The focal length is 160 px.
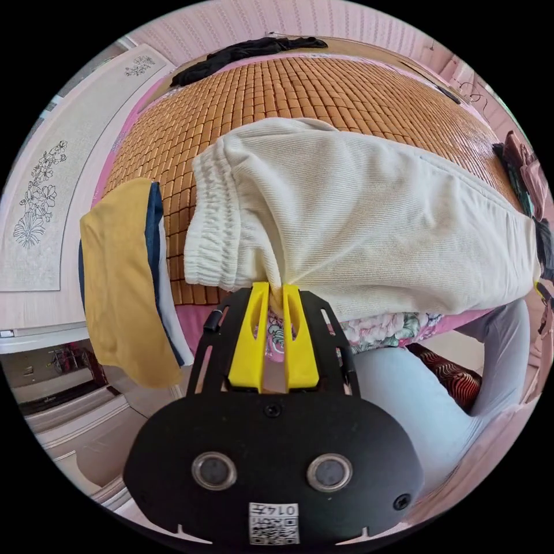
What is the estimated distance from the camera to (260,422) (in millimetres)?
42

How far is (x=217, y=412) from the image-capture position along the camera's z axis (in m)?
0.04

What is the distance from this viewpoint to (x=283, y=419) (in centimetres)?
4.3

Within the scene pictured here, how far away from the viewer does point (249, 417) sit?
4.4 centimetres

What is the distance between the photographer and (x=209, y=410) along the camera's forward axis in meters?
0.04

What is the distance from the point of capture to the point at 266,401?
1.92 inches
